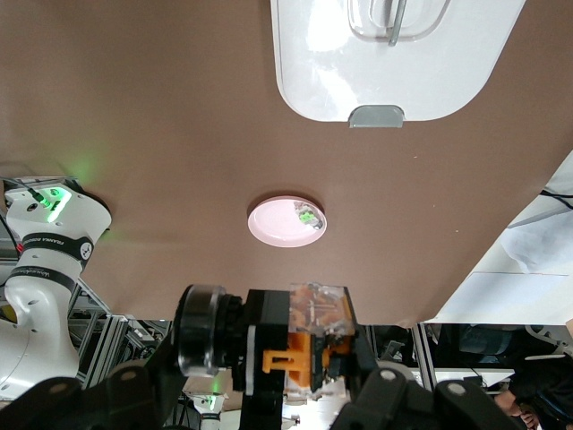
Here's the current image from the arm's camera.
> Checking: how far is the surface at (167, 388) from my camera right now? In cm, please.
Approximately 12.5 centimeters
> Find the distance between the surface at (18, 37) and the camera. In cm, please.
Approximately 49.9 centimeters
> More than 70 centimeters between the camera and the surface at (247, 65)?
No
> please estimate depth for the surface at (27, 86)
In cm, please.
Approximately 55.9 centimeters
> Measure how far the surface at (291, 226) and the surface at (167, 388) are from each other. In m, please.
Approximately 0.711 meters
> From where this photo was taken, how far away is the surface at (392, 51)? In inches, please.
Approximately 14.1 inches
